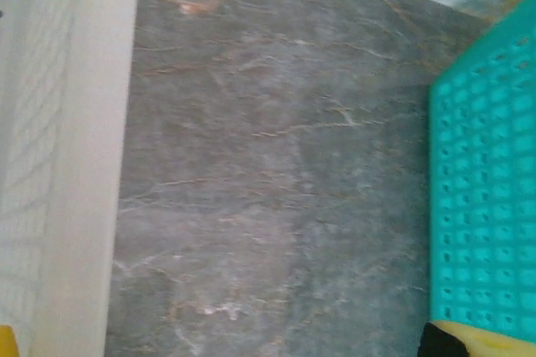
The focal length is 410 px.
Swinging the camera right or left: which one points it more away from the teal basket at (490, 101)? Left.
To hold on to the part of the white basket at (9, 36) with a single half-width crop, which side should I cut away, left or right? Right.
